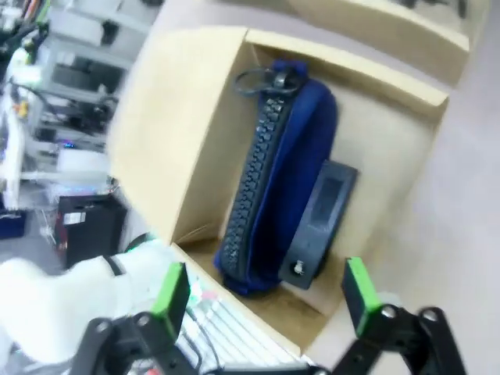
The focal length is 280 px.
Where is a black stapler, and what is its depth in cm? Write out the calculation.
Position in the image: (322, 214)
Edges: (294, 285), (343, 164)
Size in pixels = sqrt((343 - 294)**2 + (285 - 164)**2) = 131 px
True size ~ 12.5 cm
Distance from the camera = focal length * true size / size in pixels = 280 * 12.5 / 131 = 26.7 cm
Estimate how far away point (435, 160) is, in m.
0.23
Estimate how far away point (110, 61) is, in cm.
175.9
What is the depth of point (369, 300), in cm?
9.7
